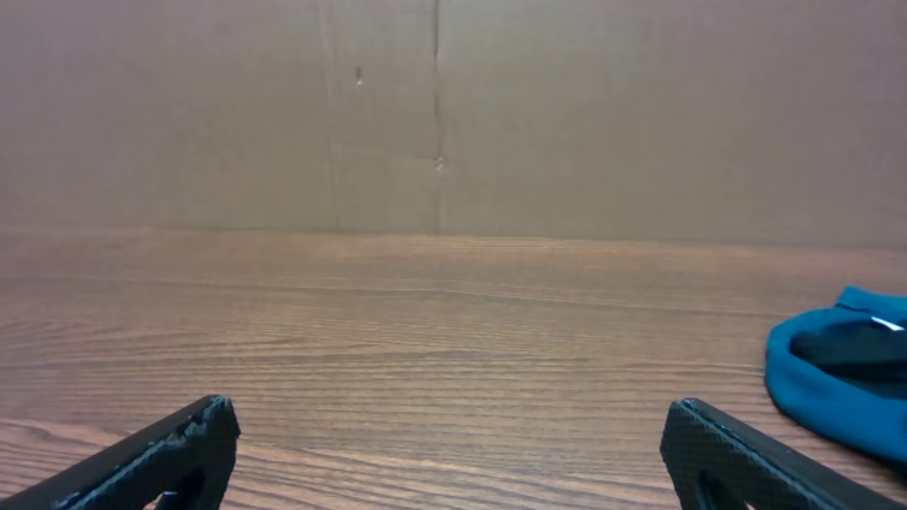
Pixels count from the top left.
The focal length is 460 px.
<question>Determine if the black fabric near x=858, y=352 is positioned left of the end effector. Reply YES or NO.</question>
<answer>NO</answer>
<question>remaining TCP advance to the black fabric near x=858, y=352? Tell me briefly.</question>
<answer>Around 215 mm forward.</answer>
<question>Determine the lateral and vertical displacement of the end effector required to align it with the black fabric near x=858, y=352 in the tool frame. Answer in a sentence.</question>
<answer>The gripper should go 310 mm right and 141 mm down.</answer>
